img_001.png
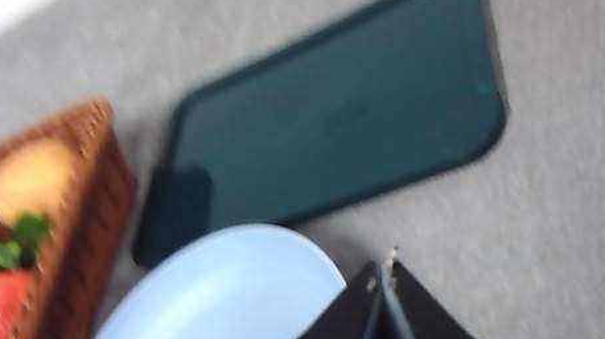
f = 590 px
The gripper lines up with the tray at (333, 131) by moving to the left.
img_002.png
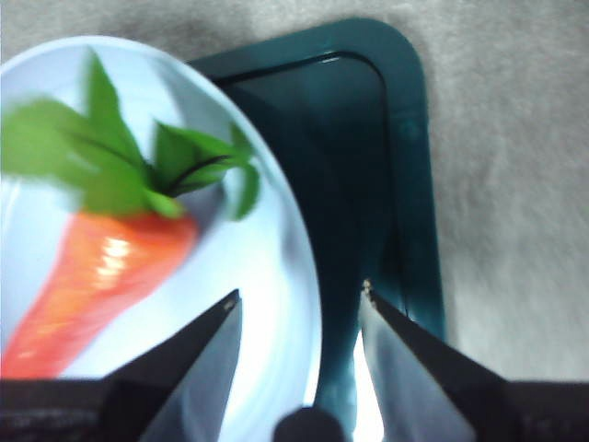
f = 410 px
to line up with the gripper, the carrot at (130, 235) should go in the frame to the right.
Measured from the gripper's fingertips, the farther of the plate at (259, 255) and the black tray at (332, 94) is the black tray.
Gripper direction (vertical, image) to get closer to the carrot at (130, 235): up.
